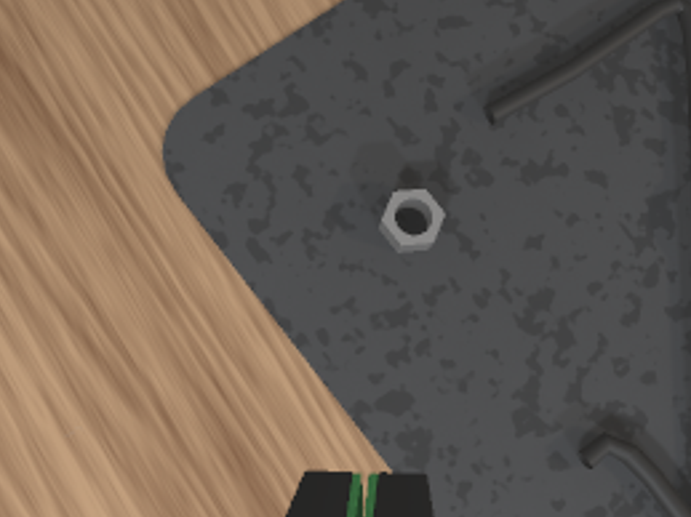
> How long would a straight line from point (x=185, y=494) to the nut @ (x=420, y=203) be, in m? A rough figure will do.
0.08 m
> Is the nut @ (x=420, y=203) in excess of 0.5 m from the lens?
no
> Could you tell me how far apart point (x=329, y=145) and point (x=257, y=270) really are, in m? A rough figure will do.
0.03 m
